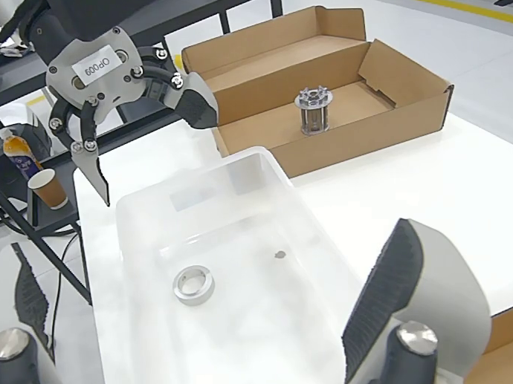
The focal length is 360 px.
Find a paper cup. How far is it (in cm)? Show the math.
Location: (45, 183)
Endpoints: (38, 172), (57, 209)
Apparent size = √((57 − 38)² + (209 − 172)²) = 42 px
True size ≈ 12.6 cm
Depth = focal length × true size / apparent size = 360 × 12.6 / 42 = 108.0 cm
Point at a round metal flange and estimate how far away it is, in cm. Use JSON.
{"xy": [194, 284], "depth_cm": 42.8}
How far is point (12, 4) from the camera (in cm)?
25.8
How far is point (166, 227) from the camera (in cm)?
48.7
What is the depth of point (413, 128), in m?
0.498
